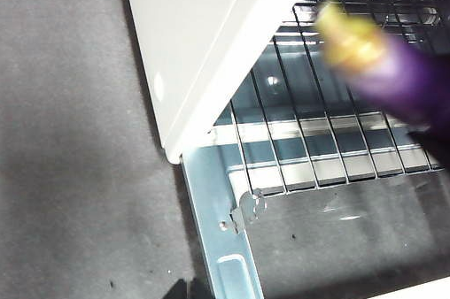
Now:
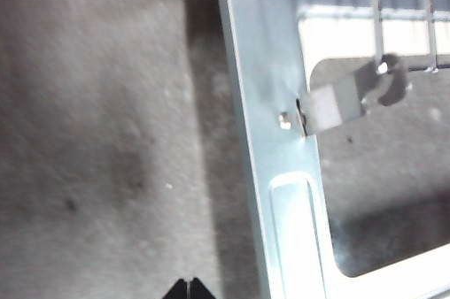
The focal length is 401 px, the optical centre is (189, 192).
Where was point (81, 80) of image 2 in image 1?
[118, 215]
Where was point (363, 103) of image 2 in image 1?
[254, 212]
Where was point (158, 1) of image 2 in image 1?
[158, 170]
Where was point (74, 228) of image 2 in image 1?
[113, 297]
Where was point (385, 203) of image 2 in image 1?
[330, 278]
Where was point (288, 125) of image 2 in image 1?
[226, 228]
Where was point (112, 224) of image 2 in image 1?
[135, 295]
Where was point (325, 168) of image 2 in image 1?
[276, 256]
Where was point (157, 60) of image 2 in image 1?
[159, 200]
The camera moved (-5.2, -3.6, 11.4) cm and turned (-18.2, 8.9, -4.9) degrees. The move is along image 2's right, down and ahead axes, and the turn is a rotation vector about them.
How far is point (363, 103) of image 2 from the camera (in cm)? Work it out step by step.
Same point in image 1: (254, 212)
Lens distortion: small
Corrected for the turn = (254, 212) rotated by (18.2, -8.9, 4.9) degrees = (195, 85)
Disparity in x = 195 - 363 = -168 px
Pixels from centre = 195 - 189 = 6 px
Depth = (focal length * move right - pixels from centre * move ahead) / disparity = (401 * (-5.2) - 6 * 11.4) / (-168) = (-2085.2 - 68.4) / (-168) = -2153.6 / (-168) = 12.8 cm
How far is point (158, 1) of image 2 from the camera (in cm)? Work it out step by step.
Same point in image 1: (158, 170)
Lens distortion: small
Corrected for the turn = (158, 170) rotated by (18.2, -8.9, 4.9) degrees = (97, 27)
Disparity in x = 97 - 158 = -61 px
Pixels from centre = 97 - 189 = -92 px
Depth = (focal length * move right - pixels from centre * move ahead) / disparity = (401 * (-5.2) - (-92) * 11.4) / (-61) = (-2085.2 - (-1048.8)) / (-61) = -1036.4 / (-61) = 17.0 cm
